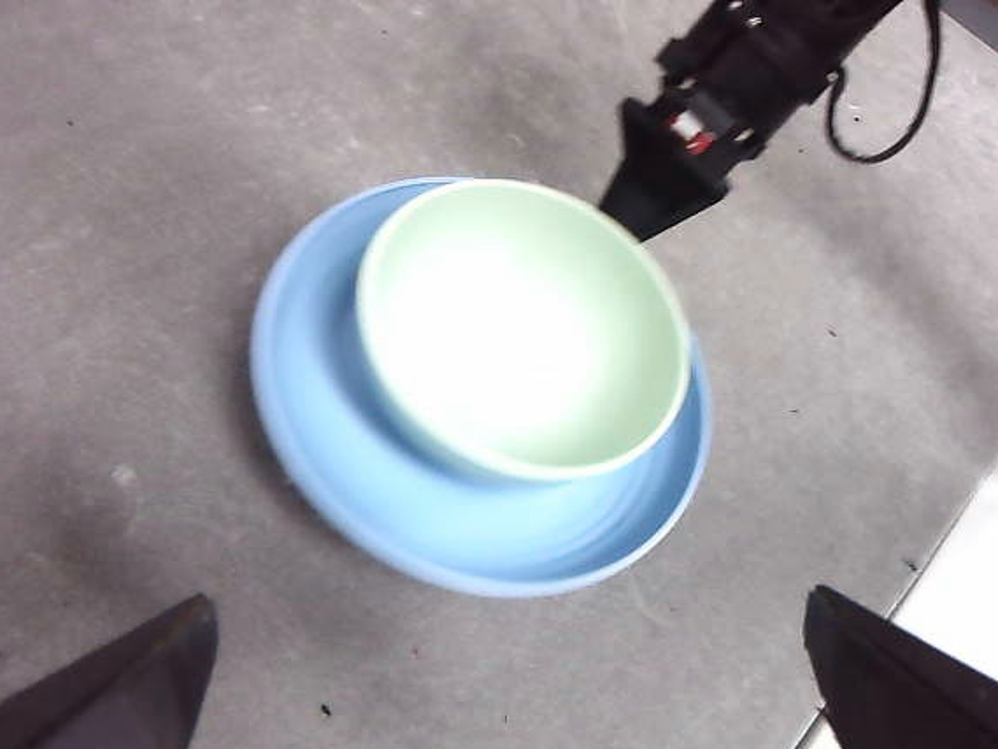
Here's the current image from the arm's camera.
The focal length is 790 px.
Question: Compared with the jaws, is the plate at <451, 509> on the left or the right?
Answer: left

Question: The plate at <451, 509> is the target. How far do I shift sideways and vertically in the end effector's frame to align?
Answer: left 2.7 cm, then down 8.0 cm

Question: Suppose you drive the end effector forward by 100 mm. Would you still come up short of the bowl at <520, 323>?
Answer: yes

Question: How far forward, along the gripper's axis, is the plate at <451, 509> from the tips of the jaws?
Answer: 19.4 cm

